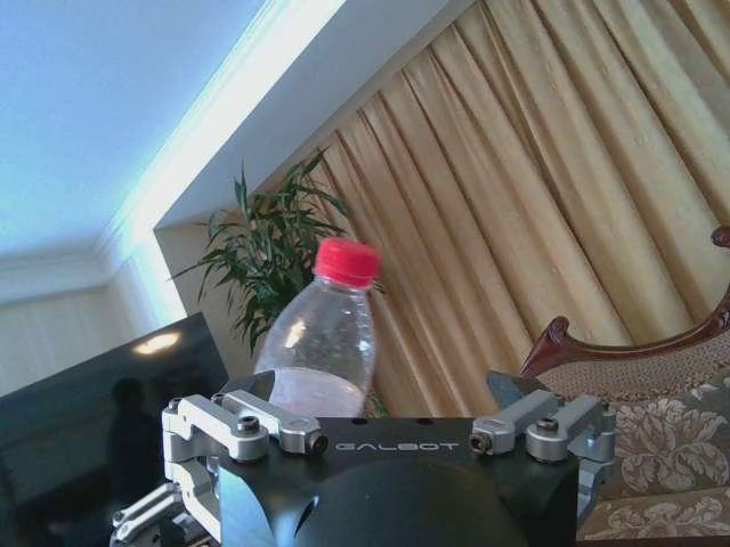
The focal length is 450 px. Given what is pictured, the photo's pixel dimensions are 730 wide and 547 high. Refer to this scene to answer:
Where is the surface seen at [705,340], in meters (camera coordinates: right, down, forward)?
(1.034, 0.192, 1.321)

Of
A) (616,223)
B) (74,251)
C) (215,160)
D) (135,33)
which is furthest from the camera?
(74,251)

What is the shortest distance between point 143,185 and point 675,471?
2679 millimetres

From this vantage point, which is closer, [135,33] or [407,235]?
[135,33]

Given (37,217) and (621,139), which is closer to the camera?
(621,139)

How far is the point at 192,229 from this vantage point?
107.57 inches

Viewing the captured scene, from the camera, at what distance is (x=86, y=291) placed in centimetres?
289.3

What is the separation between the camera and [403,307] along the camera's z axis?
2607 millimetres

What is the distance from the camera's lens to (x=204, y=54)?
1.865 metres

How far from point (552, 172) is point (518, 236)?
1.080ft

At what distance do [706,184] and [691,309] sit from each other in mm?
497

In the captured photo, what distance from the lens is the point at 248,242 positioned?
221.7cm

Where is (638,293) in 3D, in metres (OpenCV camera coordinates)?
(1.189, 0.074, 1.890)

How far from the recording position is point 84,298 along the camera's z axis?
9.438ft

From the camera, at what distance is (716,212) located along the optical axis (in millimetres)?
1668

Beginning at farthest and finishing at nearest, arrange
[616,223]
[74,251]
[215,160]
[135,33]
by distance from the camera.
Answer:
[74,251] > [215,160] > [616,223] > [135,33]

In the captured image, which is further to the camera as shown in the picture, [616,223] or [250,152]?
[250,152]

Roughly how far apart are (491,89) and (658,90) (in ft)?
2.252

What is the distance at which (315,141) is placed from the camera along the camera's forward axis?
2.691 m

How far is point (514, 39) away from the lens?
2.021m

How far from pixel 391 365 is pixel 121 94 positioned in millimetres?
1961

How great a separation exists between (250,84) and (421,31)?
33.08 inches

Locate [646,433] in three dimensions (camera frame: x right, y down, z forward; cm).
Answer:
(79.1, 43.5, 122.0)
